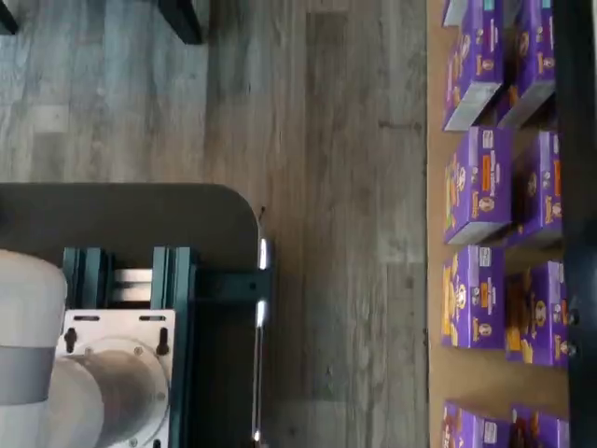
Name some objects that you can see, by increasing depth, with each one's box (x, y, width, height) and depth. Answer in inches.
1. purple box: [442, 245, 63, 104], 30.0 in
2. purple box: [444, 127, 69, 117], 31.1 in
3. purple box: [442, 401, 68, 47], 31.3 in
4. purple box: [507, 132, 55, 115], 31.5 in
5. purple box: [506, 261, 62, 107], 31.6 in
6. purple box: [443, 0, 61, 131], 32.2 in
7. purple box: [498, 0, 57, 128], 32.2 in
8. purple box: [510, 405, 60, 43], 32.3 in

